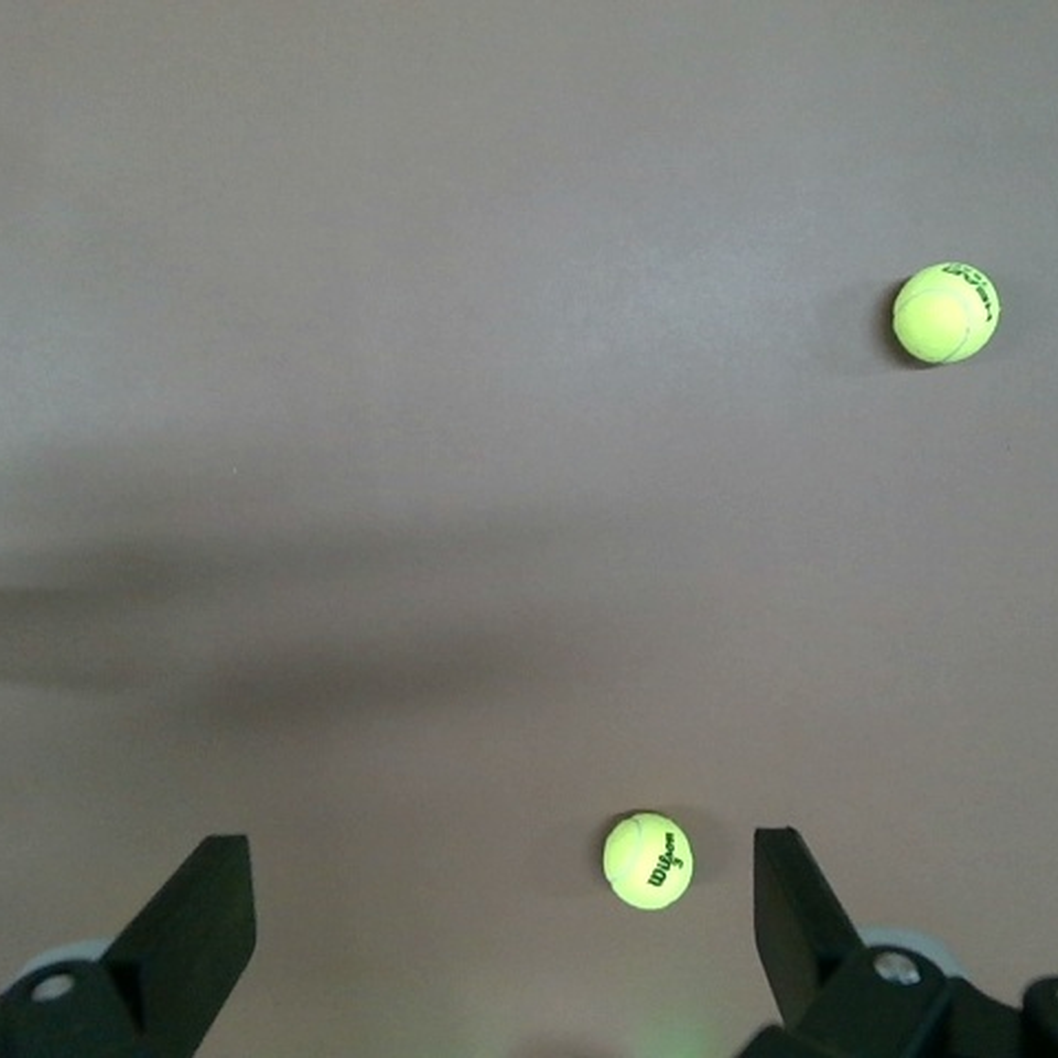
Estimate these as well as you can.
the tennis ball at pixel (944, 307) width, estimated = 6.8 centimetres.
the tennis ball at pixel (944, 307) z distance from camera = 56.6 centimetres.
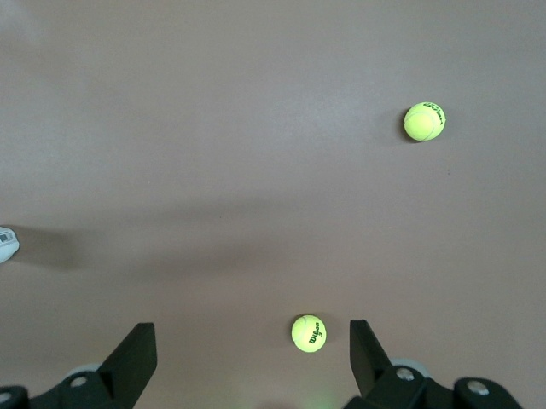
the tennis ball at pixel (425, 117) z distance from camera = 56.4 centimetres.
